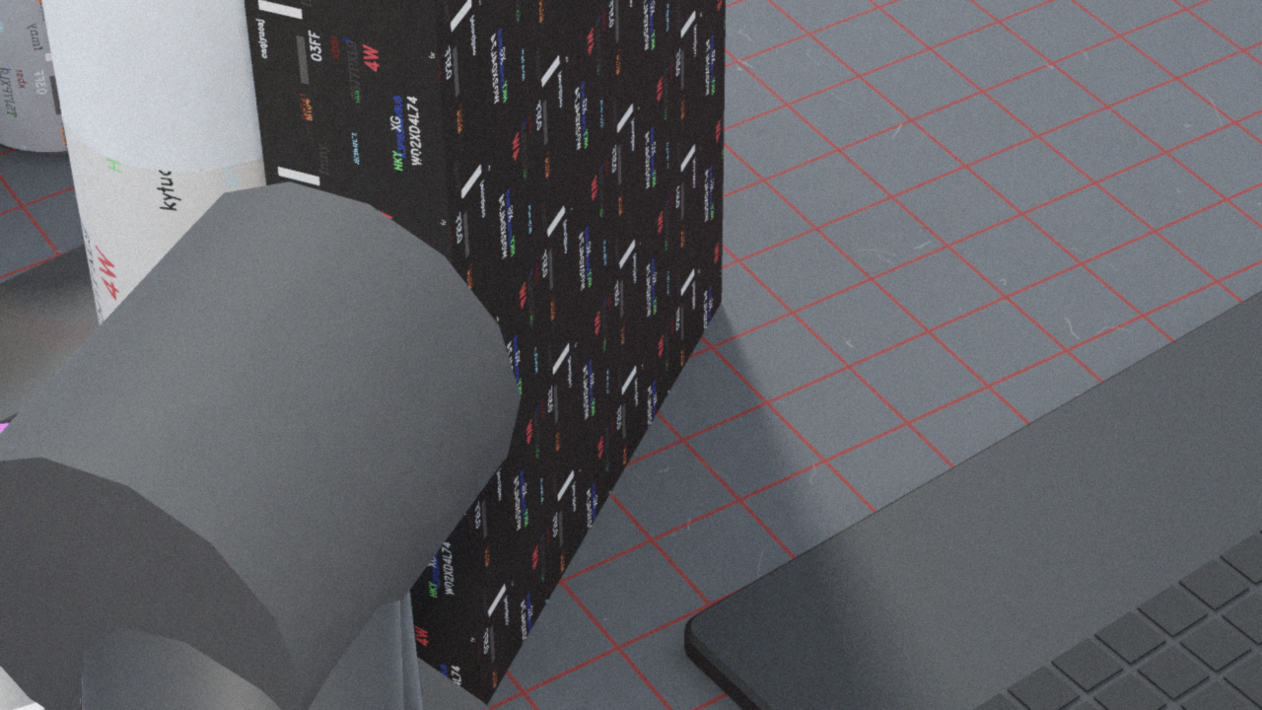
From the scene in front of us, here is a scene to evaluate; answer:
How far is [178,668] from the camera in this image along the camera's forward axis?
572mm

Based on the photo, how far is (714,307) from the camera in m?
1.041

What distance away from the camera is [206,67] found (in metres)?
0.835

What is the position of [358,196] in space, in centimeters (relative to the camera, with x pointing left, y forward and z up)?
(7.4, 77.4, 4.3)

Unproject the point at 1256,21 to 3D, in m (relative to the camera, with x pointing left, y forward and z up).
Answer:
(-0.261, 1.182, 0.139)

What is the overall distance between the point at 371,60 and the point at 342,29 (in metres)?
0.011

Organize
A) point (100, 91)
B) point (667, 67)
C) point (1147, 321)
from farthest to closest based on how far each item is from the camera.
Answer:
1. point (1147, 321)
2. point (667, 67)
3. point (100, 91)

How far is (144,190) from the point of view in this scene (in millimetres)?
867

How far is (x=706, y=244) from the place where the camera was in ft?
3.315

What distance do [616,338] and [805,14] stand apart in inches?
11.72

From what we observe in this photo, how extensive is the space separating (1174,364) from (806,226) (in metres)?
0.157

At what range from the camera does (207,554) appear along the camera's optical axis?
0.550 m

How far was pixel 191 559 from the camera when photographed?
0.554 m

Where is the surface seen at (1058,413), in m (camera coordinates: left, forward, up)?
(-0.148, 0.985, -0.020)

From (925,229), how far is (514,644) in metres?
0.266

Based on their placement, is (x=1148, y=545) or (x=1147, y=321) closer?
(x=1148, y=545)

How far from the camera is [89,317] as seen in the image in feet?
3.395

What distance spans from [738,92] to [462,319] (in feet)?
1.810

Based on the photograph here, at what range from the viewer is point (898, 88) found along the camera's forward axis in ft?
3.770

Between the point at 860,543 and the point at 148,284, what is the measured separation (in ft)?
1.266

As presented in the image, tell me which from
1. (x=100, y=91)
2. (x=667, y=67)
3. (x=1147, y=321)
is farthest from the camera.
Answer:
(x=1147, y=321)

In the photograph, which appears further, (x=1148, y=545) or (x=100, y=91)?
(x=1148, y=545)

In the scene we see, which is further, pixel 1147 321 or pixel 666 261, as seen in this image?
pixel 1147 321
